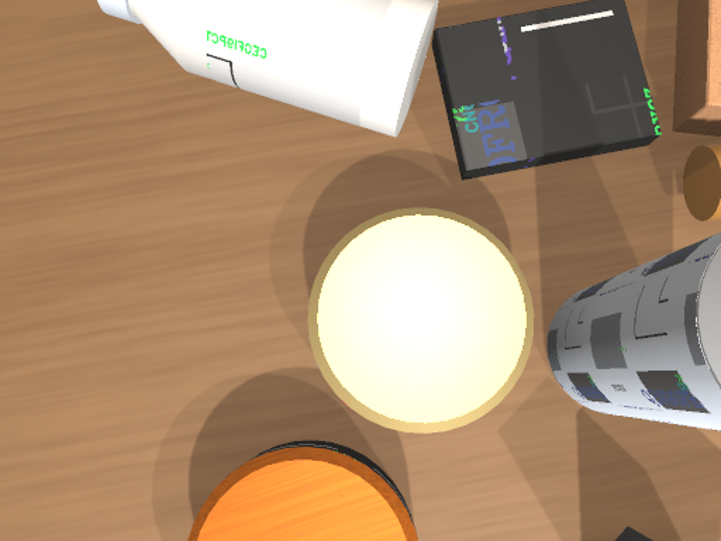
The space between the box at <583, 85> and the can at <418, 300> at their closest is 2.3cm.
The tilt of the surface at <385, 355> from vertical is 90 deg.
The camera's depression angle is 81 deg.
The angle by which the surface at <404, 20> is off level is 8 deg.
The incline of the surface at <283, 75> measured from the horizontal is 62 deg.
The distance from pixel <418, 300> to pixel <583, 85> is 12.0cm.
